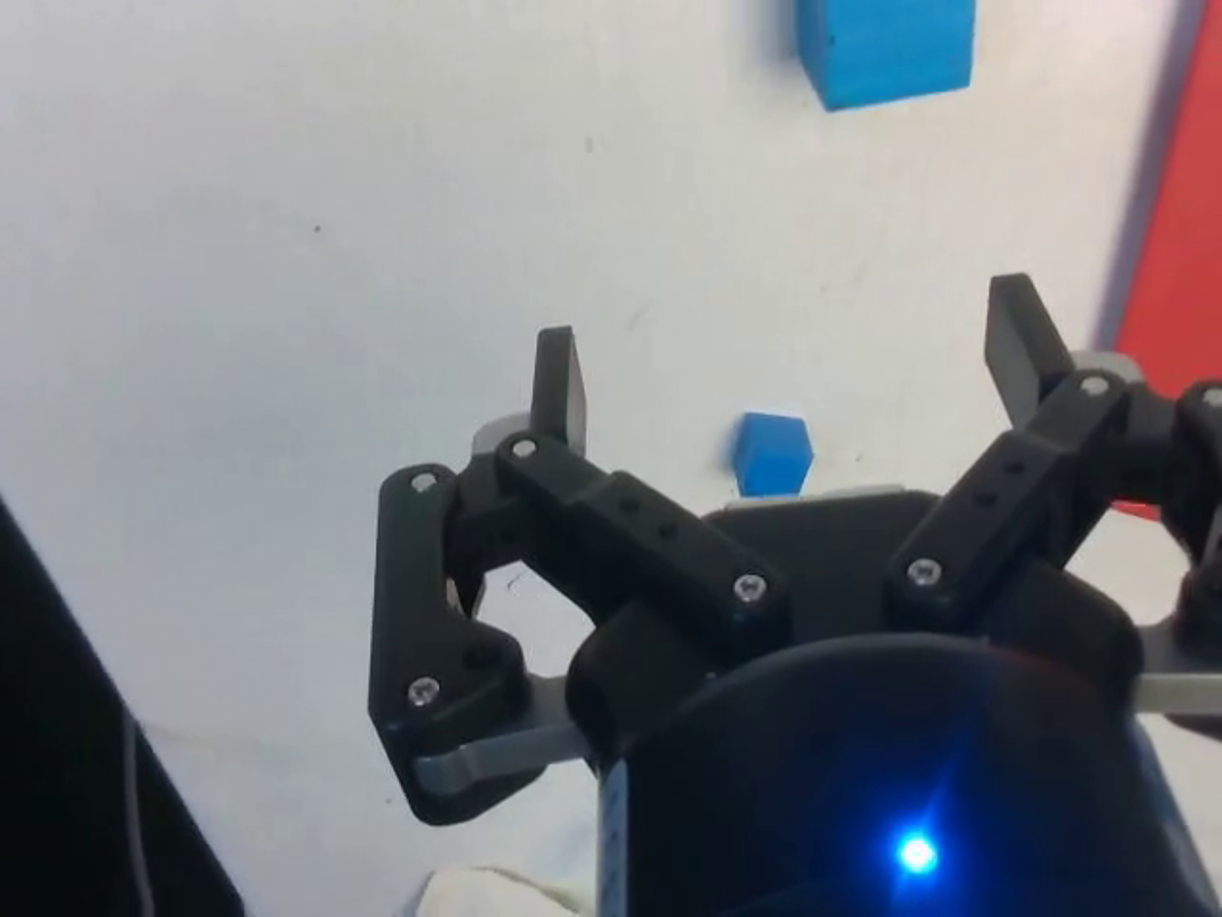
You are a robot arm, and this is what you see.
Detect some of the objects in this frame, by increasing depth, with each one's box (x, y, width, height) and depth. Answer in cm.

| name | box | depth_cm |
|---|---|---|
| large blue block | [796, 0, 180, 111] | 38.8 |
| small blue cube | [733, 413, 80, 84] | 53.6 |

